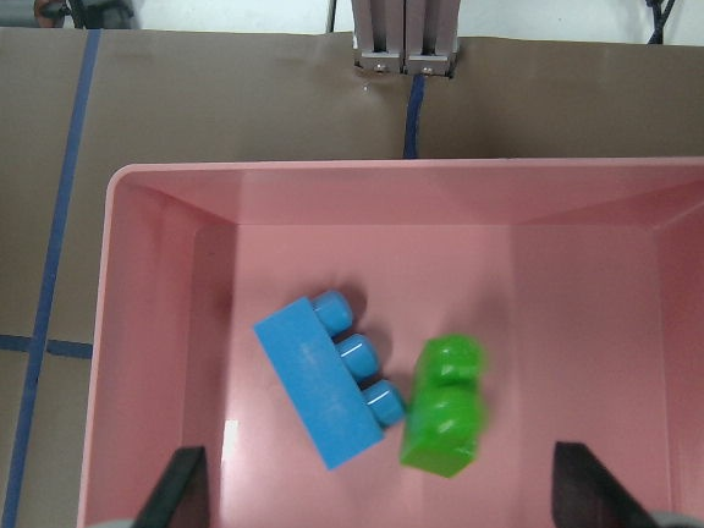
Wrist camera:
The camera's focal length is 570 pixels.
Prompt: Gripper tips nearest to the green block at (441, 406) or the light-blue block at (325, 383)?
[A] the light-blue block
[B] the green block
Response: [B]

Prompt: would 40 centimeters of forward travel leave the gripper short of the pink box at (148, 352)
[A] Yes
[B] No
Response: [B]

Prompt: Would you say the pink box at (148, 352) is left or right of the gripper?
[A] right
[B] left
Response: [B]

